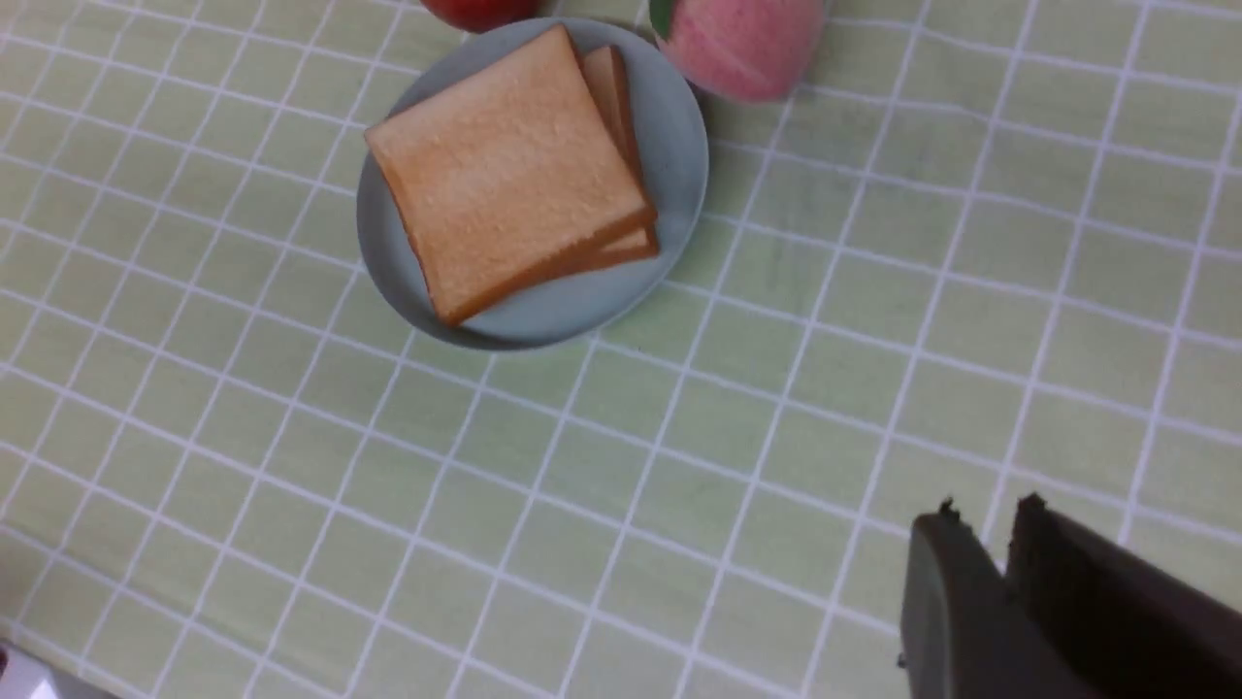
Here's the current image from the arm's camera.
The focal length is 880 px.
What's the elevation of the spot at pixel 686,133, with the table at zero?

It's 1.6 centimeters up.

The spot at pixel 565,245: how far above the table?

Its height is 3.9 centimeters.

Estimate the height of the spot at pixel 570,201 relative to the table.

It's 4.1 centimeters up.

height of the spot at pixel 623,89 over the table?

Its height is 2.3 centimeters.

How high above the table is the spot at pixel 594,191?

It's 4.2 centimeters up.

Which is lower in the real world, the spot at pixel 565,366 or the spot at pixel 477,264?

The spot at pixel 565,366 is lower.

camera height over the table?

It's 38.9 centimeters up.

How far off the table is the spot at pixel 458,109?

Its height is 4.3 centimeters.

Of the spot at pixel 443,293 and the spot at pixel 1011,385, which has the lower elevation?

The spot at pixel 1011,385 is lower.

